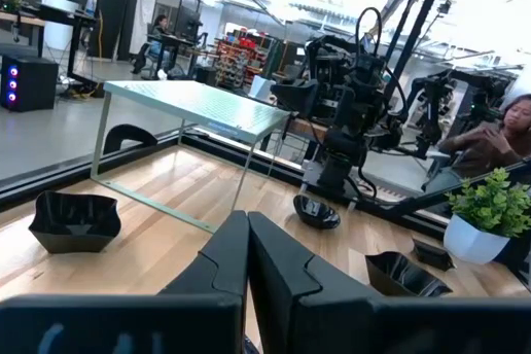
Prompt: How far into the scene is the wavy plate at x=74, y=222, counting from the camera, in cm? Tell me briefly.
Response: In camera coordinates, the wavy plate at x=74, y=222 has a depth of 39.7 cm.

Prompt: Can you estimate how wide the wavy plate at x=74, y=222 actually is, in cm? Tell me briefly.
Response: The span of the wavy plate at x=74, y=222 from edge to edge is 8.8 cm.

